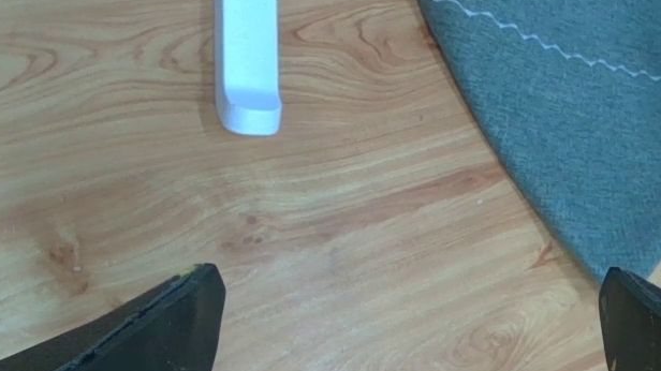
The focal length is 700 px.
What distance is there between the point at (165, 238) and the point at (493, 135), in cm? No need to be exact.
21 cm
What distance is there between the point at (630, 9) and the point at (307, 40), in cm? No need to be exact.
26 cm
What distance is there between the point at (260, 94) and the point at (367, 62), in cm? No need to be exact.
8 cm
Say the depth of the point at (18, 133). [cm] No need to be exact.
35 cm
